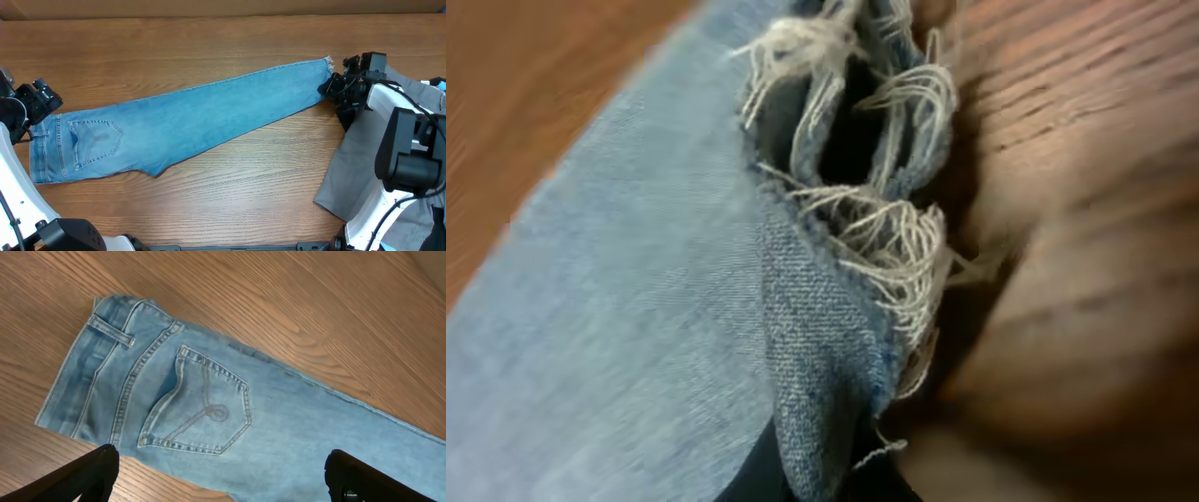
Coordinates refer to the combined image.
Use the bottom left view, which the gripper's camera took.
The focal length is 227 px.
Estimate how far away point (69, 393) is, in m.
0.297
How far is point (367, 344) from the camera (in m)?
0.411
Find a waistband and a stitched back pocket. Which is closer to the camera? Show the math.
Waistband: at (111, 328), depth ≈ 30.7 cm
Stitched back pocket: at (202, 408), depth ≈ 34.2 cm
Depths: 30.7 < 34.2
Closer: waistband
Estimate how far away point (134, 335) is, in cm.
31.5
